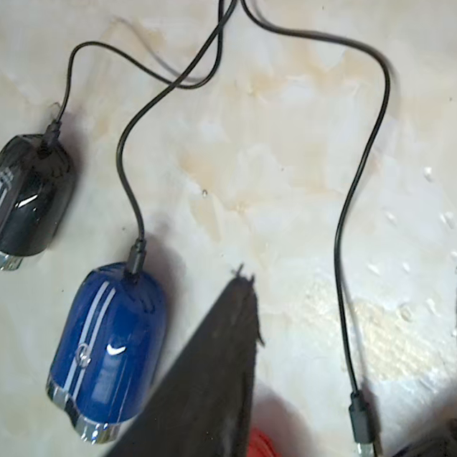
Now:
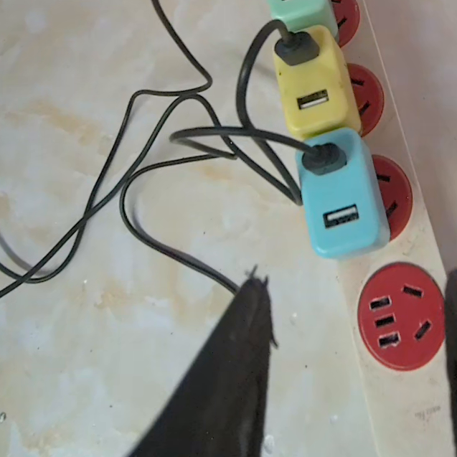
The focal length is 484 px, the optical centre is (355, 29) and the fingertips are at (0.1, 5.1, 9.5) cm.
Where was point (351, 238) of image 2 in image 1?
out of view
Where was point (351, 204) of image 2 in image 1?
out of view
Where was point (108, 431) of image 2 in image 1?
[284, 188]
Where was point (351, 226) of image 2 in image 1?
out of view
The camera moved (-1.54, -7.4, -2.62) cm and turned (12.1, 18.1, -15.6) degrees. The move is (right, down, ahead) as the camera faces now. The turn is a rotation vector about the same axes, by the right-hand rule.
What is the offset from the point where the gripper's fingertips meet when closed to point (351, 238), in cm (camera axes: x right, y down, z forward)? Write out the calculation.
Same point in image 1: out of view, so can't triangulate
Estimated depth ≈ 17.1 cm
Right of the camera ≈ -0.2 cm
Down from the camera ≈ 6.9 cm
From the fingertips = (right, down, depth) - fingertips = (-0.2, 6.9, 17.1) - (0.1, 5.1, 9.5) = (-0.3, 1.8, 7.6) cm
Between the fingers? no
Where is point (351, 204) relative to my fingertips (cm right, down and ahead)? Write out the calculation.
Same point in image 1: out of view, so can't triangulate
Estimated depth ≈ 17.4 cm
Right of the camera ≈ -0.1 cm
Down from the camera ≈ 5.9 cm
From the fingertips = (right, down, depth) - fingertips = (-0.1, 5.9, 17.4) - (0.1, 5.1, 9.5) = (-0.2, 0.8, 7.9) cm
Between the fingers? no
